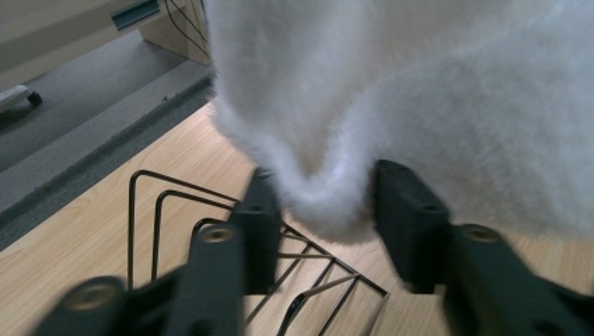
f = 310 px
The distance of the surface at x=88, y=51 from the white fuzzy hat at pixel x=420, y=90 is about 142.0 centimetres.
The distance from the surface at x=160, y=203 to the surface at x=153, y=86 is 135.0 centimetres.
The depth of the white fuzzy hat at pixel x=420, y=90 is 9.1 centimetres.
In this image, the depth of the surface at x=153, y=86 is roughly 152.1 centimetres.
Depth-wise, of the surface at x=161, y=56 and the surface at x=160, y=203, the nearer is the surface at x=160, y=203.
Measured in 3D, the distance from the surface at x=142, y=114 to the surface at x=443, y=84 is 151.9 centimetres.
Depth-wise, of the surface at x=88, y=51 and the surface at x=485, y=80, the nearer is the surface at x=485, y=80.
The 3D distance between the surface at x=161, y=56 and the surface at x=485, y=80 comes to 190.5 centimetres.
